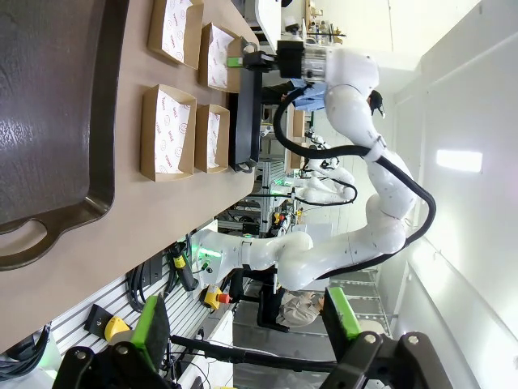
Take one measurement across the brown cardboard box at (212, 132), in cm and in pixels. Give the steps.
Actual span ≈ 15.6 cm
Opposite edges: (211, 173), (213, 105)
Span in pixels = √((213 − 211)² + (173 − 105)²) = 68 px
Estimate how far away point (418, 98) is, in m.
3.924
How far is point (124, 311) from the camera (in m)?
0.604
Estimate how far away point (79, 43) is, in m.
0.254
